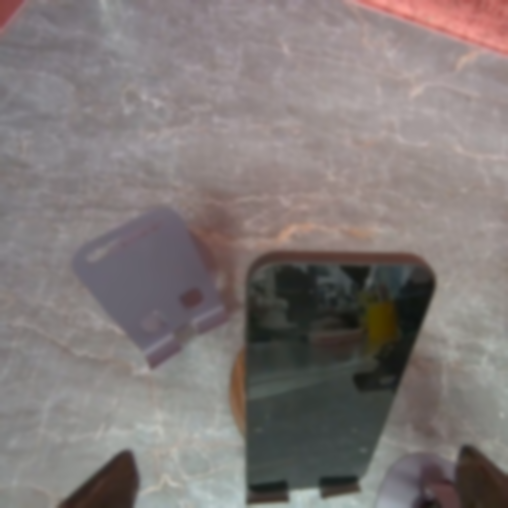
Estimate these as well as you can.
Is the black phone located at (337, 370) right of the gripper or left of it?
right

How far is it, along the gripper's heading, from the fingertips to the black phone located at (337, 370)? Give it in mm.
47

